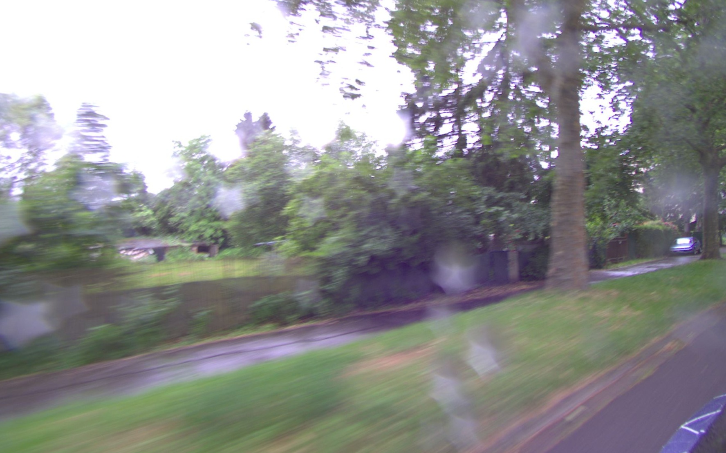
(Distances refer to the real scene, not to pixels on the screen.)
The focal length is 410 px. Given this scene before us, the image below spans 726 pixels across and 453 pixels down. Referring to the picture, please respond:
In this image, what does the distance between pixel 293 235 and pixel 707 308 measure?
1274 centimetres

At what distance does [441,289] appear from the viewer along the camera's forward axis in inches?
618

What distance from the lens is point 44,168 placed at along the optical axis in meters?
9.37

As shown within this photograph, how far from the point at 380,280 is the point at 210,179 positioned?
1709 inches

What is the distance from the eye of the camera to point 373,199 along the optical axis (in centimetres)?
1306

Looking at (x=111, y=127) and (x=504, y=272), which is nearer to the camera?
(x=111, y=127)

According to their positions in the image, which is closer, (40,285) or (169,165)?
(40,285)

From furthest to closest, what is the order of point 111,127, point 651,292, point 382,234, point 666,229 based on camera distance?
point 666,229 > point 382,234 > point 111,127 > point 651,292

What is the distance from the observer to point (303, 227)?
16.4 metres

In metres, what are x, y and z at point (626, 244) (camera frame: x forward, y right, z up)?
(28.52, 18.68, -1.24)

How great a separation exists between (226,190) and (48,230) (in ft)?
51.3

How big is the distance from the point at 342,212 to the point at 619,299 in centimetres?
969

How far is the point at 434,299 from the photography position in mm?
14122

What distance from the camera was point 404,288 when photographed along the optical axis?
13186 mm

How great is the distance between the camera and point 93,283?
28.9 feet

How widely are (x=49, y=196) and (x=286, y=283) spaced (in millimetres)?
5715

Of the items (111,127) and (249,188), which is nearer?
(111,127)

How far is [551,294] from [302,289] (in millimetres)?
6746

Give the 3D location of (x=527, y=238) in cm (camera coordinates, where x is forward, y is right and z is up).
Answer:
(1984, 810, -55)

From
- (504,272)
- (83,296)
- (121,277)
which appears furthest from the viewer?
(504,272)

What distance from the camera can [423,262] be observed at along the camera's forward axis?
14980 millimetres

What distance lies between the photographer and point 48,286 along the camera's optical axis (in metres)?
8.34

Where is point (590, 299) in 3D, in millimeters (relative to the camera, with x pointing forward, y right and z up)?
(7492, 4225, -1311)
